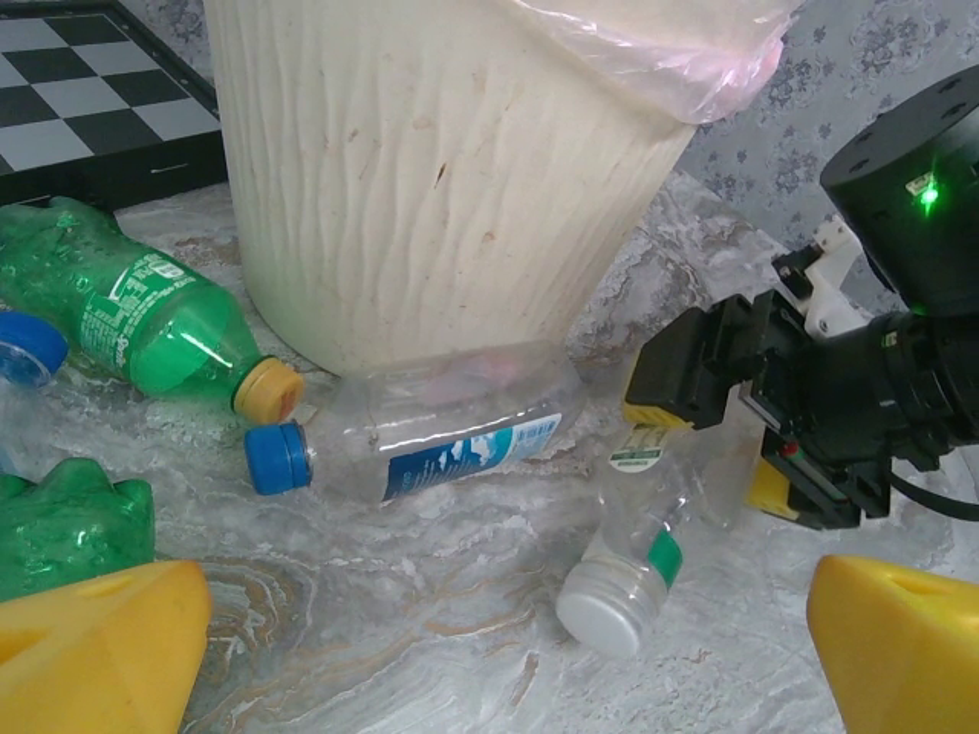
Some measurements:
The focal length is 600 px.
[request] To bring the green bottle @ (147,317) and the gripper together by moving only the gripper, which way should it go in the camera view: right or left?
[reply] Left
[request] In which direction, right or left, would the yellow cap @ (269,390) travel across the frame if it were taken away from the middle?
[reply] Left
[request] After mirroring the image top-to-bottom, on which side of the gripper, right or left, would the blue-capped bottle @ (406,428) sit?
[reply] Left
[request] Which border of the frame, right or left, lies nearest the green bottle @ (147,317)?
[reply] Left
